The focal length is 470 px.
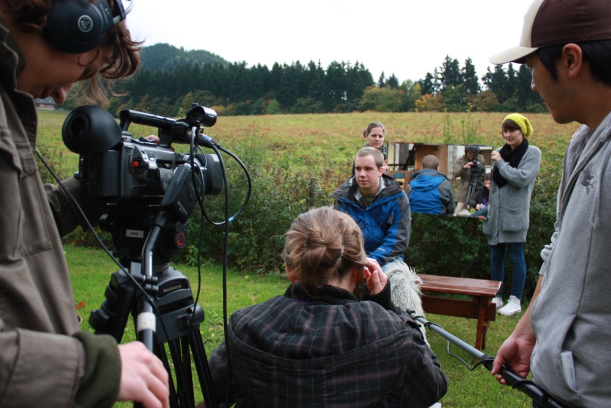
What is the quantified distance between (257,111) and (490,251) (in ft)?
100

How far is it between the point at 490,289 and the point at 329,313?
10.1 ft

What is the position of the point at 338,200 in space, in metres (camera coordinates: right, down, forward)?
(0.30, -0.03, 4.25)

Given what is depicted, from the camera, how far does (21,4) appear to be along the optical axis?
957 millimetres

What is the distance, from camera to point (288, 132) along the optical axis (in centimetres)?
2227

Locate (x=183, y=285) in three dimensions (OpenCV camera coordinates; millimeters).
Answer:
(-412, 275, 1577)

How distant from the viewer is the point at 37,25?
996 mm

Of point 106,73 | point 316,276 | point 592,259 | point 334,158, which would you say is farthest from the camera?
point 334,158

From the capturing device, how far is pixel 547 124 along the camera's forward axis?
21.6m

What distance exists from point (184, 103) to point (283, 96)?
26821mm

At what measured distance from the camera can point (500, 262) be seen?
534 centimetres

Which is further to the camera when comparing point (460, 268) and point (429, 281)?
point (460, 268)

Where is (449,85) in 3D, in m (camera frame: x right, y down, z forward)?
(10.77, -8.87, 34.94)

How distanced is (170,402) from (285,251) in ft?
2.24

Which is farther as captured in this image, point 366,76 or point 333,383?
point 366,76

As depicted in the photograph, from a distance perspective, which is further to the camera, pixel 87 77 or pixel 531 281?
pixel 531 281

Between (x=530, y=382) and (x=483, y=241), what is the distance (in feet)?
16.0

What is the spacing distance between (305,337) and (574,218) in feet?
2.85

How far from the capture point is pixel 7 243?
2.75 feet

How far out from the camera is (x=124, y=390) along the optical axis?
85 cm

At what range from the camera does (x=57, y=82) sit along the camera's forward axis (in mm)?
1112

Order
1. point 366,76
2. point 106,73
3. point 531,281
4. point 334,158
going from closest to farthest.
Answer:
1. point 106,73
2. point 531,281
3. point 334,158
4. point 366,76

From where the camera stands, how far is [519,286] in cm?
526
